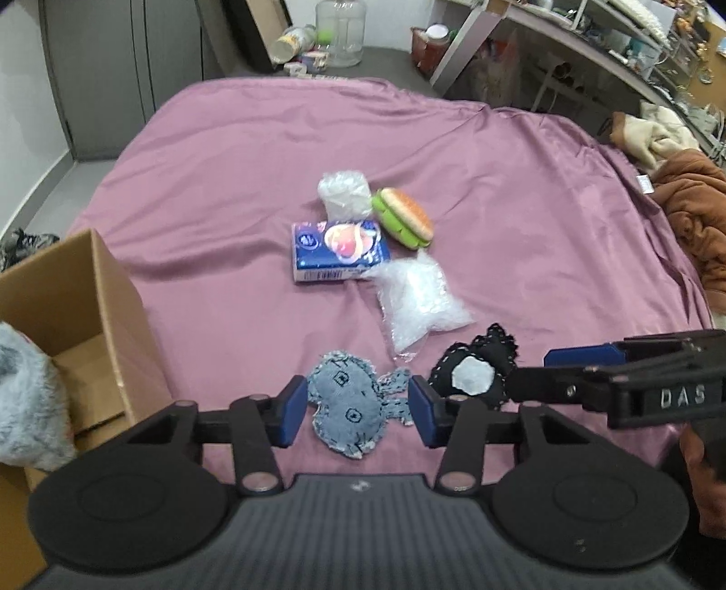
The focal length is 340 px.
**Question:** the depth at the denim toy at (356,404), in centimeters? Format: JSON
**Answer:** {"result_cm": 19.7}

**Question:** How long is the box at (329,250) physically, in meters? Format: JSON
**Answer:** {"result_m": 0.074}

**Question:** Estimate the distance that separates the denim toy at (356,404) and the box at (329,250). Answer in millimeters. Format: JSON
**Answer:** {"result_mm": 119}

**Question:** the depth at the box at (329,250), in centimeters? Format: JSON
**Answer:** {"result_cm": 25.6}

